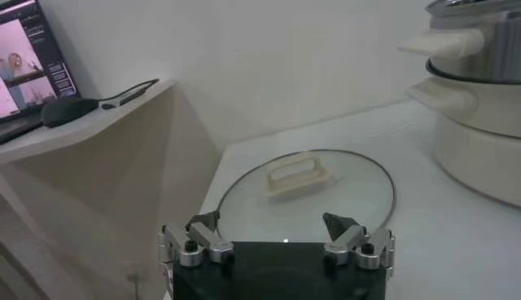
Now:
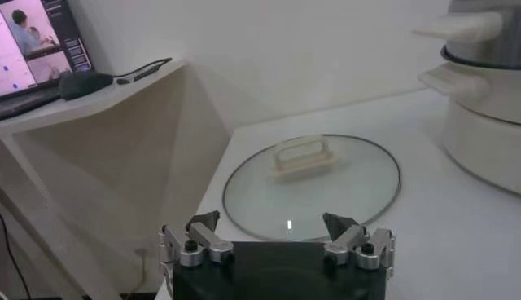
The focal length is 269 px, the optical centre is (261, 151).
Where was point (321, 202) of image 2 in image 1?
[315, 219]
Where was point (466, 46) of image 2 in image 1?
[450, 62]
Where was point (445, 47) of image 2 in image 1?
[429, 62]
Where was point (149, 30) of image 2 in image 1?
[135, 52]
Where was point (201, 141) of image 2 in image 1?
[192, 160]
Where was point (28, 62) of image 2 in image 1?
[10, 88]
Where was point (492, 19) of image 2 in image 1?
[474, 36]
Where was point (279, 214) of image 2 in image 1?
[275, 233]
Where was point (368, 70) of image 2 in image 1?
[355, 83]
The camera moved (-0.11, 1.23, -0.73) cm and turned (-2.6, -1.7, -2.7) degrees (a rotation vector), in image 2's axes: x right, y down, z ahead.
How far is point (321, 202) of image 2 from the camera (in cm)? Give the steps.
Same point in image 1: (315, 219)
Lens distortion: small
Corrected for the turn = (315, 219) rotated by (2.6, 1.7, 2.7) degrees = (320, 209)
Parallax in y = 209 - 202 = 7 px, too small to triangulate
Estimated depth ~ 37.7 cm
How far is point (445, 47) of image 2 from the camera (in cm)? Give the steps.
Same point in image 1: (429, 62)
Lens distortion: small
Corrected for the turn = (429, 62) rotated by (2.6, 1.7, 2.7) degrees = (448, 55)
Parallax in y = 55 - 47 = 8 px, too small to triangulate
Estimated depth ~ 35.0 cm
